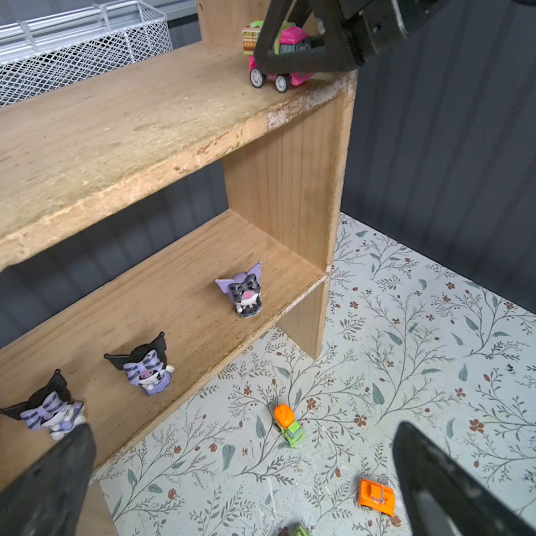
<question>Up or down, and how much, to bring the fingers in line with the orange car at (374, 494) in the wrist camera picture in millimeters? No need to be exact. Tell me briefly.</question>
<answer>Estimate: 320 millimeters down.</answer>
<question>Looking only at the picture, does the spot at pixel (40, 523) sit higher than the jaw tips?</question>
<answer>No.</answer>
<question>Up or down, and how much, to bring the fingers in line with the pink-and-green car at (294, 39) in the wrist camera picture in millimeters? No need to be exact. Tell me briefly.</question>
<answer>Estimate: 125 millimeters up.</answer>
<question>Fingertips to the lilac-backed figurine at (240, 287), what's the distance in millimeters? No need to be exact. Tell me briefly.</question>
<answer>It's 221 millimeters.</answer>
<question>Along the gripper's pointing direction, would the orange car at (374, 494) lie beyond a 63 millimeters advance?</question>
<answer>Yes.</answer>
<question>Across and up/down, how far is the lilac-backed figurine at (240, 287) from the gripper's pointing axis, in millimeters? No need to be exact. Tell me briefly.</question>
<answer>The gripper should go 1 millimeter right and 69 millimeters down.</answer>
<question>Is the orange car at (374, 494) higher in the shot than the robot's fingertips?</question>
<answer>No.</answer>
